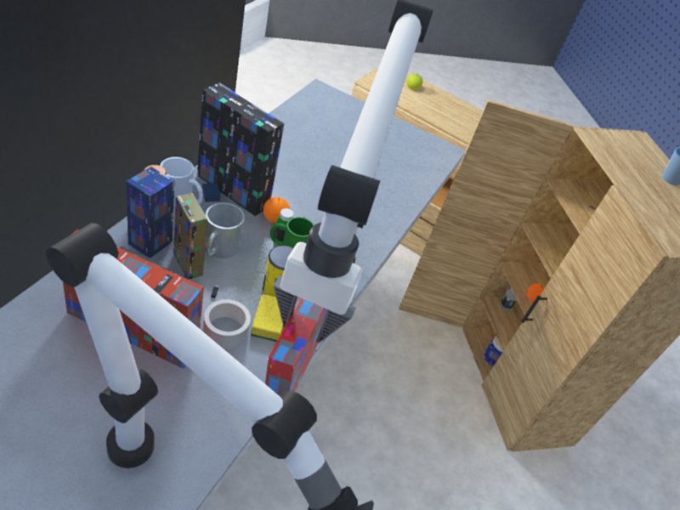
**In the actual world, the box @ <295, 348> is how far from the sponge @ <267, 320>? Tell me briefly.**
I get 0.44 m.

**In the actual world, point <603, 263> is how far from point <232, 134>? Tell me briefly.**
I get 1.00 m.

**In the actual world, point <44, 28> is how far from point <288, 273>? Tell me briefly.**
I get 0.97 m.

